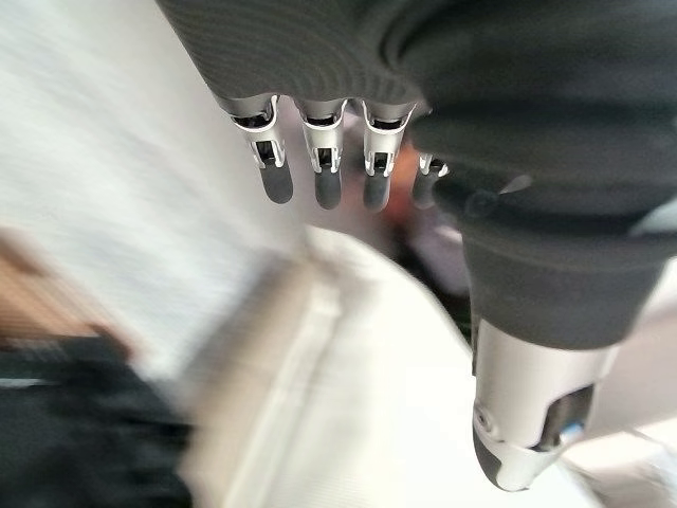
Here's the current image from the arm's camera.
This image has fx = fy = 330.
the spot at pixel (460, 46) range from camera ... 5.2 centimetres
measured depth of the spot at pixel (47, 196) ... 58.2 centimetres
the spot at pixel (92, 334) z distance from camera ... 34.8 centimetres
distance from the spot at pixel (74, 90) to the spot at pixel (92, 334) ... 70.1 centimetres
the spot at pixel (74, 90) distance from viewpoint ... 73.2 centimetres
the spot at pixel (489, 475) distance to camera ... 9.5 centimetres
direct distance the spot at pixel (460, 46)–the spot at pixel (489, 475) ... 10.6 centimetres
